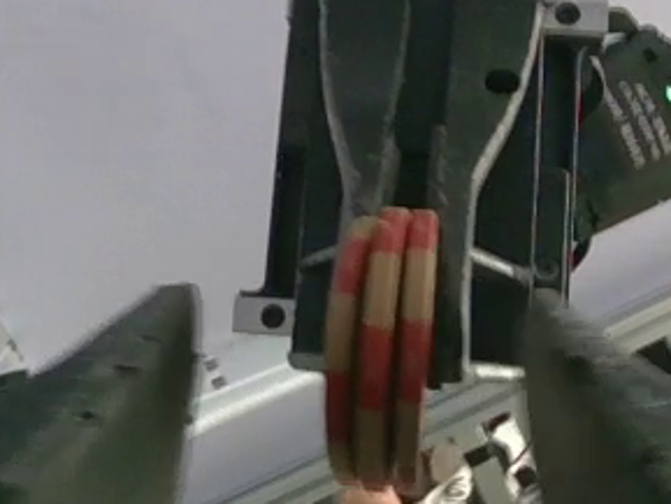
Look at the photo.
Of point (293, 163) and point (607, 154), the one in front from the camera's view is point (293, 163).
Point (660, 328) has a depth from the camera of 87.4 centimeters.
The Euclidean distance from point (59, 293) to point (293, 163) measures 63.3 centimeters.
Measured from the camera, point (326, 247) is 22.7 centimeters away.
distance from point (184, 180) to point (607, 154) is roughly 54.7 centimeters
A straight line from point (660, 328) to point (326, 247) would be 71.1 centimeters long.
